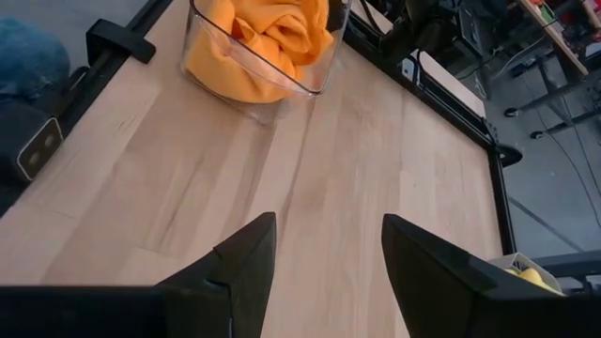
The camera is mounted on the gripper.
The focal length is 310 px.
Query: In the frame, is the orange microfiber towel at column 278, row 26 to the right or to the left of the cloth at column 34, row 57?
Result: right
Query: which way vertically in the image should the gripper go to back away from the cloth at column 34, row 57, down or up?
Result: down
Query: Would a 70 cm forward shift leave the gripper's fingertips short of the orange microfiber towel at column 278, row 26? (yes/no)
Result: No.
